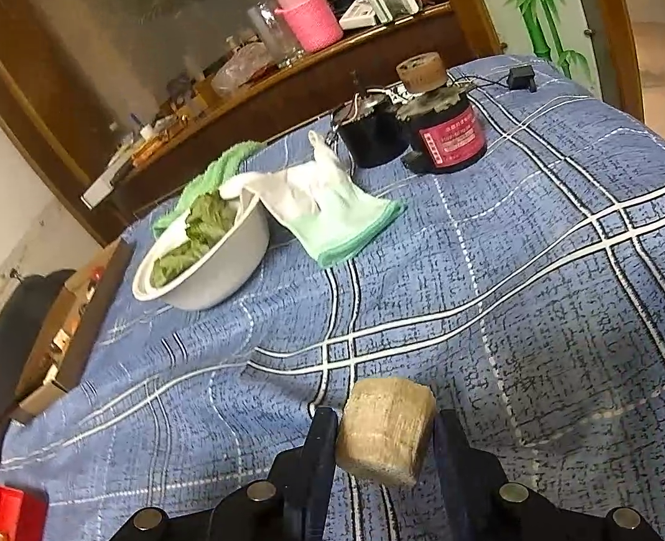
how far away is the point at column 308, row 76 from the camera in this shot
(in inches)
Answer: 25.4 inches
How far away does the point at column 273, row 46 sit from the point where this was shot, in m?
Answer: 0.672 meters
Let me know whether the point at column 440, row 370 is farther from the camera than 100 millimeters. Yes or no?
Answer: yes
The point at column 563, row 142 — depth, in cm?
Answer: 21.2 centimeters
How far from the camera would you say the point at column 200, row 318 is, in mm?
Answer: 314 millimeters
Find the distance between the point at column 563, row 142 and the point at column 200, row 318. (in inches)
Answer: 12.3 inches
